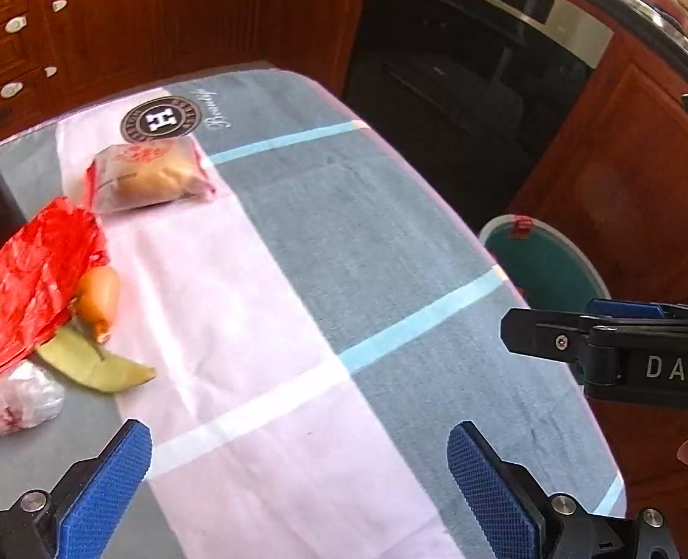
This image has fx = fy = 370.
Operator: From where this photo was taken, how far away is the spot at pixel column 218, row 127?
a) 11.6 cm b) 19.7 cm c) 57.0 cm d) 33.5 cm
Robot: d
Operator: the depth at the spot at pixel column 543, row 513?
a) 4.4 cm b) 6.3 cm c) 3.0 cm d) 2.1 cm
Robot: b
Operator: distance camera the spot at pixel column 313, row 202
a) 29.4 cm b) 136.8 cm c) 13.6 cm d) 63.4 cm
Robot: a
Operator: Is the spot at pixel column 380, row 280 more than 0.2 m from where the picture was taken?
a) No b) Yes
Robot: b
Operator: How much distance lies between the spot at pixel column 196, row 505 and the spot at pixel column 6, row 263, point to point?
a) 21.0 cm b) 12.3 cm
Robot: a
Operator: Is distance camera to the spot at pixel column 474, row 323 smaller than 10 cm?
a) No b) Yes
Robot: a
